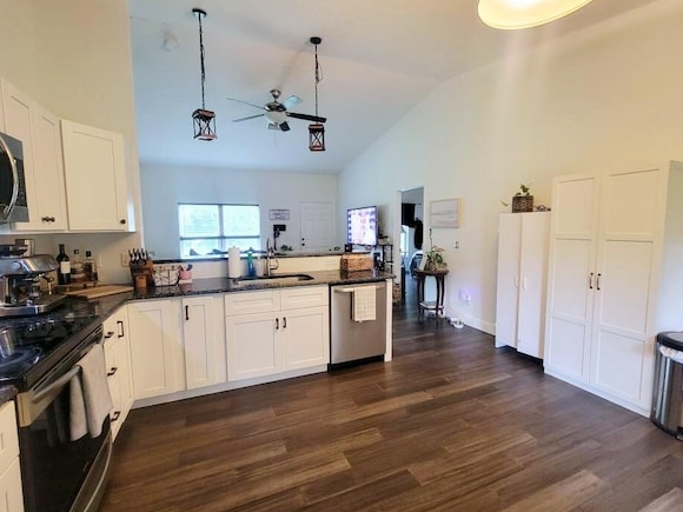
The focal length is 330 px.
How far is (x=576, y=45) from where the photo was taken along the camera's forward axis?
330cm

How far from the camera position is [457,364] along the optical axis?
3501 millimetres

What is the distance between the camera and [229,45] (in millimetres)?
3772

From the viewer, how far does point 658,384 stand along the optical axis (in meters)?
2.45

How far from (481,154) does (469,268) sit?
156cm

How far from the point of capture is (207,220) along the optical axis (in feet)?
25.3

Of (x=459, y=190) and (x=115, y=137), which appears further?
(x=459, y=190)

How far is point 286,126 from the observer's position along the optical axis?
4.19 m

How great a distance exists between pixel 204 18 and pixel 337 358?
3.57 m

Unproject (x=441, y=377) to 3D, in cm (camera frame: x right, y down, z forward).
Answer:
(95, 116, 321)

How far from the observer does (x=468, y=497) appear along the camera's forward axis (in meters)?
1.83

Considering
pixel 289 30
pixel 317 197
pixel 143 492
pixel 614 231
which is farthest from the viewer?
pixel 317 197

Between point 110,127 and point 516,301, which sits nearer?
point 110,127

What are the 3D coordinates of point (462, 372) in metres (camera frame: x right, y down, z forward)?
(1.19, 1.15, 3.31)

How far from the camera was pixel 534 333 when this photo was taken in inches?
137

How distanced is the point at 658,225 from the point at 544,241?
0.95 meters

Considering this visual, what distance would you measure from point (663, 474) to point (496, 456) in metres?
0.92

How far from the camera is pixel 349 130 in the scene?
6192mm

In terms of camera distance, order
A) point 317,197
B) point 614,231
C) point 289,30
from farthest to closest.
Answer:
point 317,197 → point 289,30 → point 614,231

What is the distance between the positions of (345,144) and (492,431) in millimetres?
5753

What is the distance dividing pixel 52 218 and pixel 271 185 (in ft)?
20.2

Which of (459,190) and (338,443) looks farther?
(459,190)

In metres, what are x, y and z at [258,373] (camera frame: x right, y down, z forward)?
(-0.75, 1.05, 2.99)
